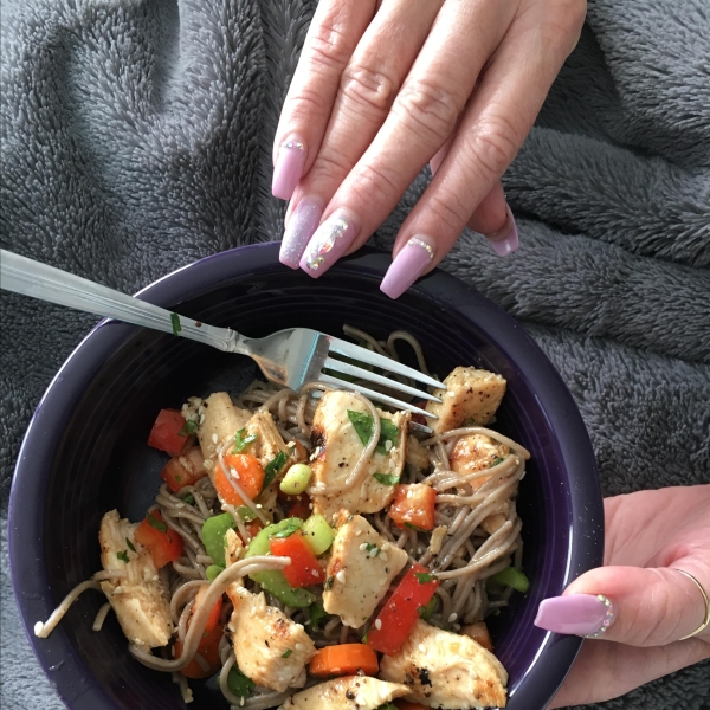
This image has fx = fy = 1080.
Camera distance of the chopped red bell pepper @ x=401, y=610? Reply in plain English.
Seen from the camera, the chopped red bell pepper @ x=401, y=610 lies at a depth of 337 mm.

Depth reading at the long acrylic nail @ x=576, y=614? Reply in plain English.
The distance between the camera and the long acrylic nail @ x=576, y=614 comes out to 307 mm.

Along the viewing direction, how far away is the chopped parsley @ x=368, y=427? Reply in plain English.
The camera depth at the chopped parsley @ x=368, y=427 is 348 mm.

Which object, pixel x=78, y=511 or pixel x=640, y=250, has more distance to the camera? Reply in plain English.
Of pixel x=78, y=511 and pixel x=640, y=250, the more remote from the camera is pixel x=640, y=250.

Tell me the distance from the camera to the grilled chicken piece @ x=135, y=586. Reply in plain English.
The grilled chicken piece @ x=135, y=586 is at a depth of 338 mm.

quick q: pixel x=262, y=75 farther from cam than the diced celery @ x=317, y=534?
Yep

